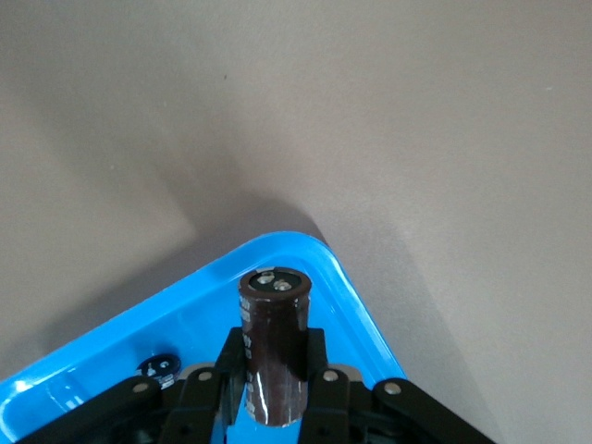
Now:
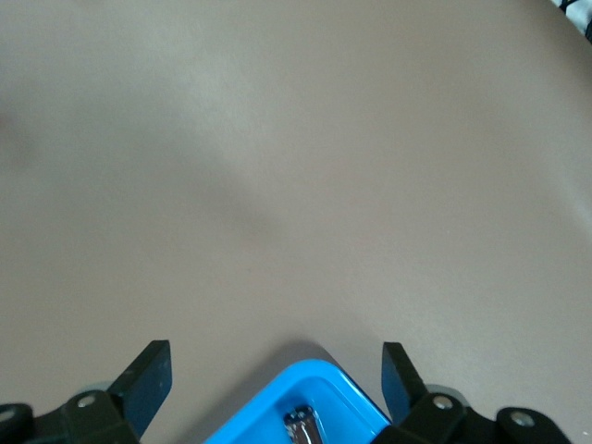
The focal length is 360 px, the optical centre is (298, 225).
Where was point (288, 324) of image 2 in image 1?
[270, 179]
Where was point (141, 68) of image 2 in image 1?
out of view
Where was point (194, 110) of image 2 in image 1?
out of view
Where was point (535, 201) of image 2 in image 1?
out of view
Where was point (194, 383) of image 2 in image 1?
[118, 236]
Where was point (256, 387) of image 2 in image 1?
[208, 258]
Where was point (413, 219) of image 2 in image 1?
[504, 57]
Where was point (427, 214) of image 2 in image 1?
[530, 53]
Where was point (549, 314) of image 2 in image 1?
out of view
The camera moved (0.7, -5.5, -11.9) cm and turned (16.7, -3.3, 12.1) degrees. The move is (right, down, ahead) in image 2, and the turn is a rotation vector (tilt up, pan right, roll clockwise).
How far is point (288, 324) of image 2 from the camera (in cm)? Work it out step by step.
Match in image 1: (270, 179)
Lens distortion: small
With the camera's turn undone = (270, 179) rotated by (-16.7, 3.3, -12.1) degrees = (293, 289)
Parallax in y = 289 − 324 = -35 px
Pixels from centre = 289 − 225 = 64 px
Depth = (focal length × move down − pixels from centre × move ahead) / parallax = (360 × (-5.5) − 64 × (-11.9)) / (-35) = (-1980 − (-761.6)) / (-35) = -1218.4 / (-35) = 34.8 cm
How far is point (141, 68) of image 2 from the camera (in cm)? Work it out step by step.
Match in image 1: out of view, so can't triangulate
Depth by eye ≈ 34.7 cm
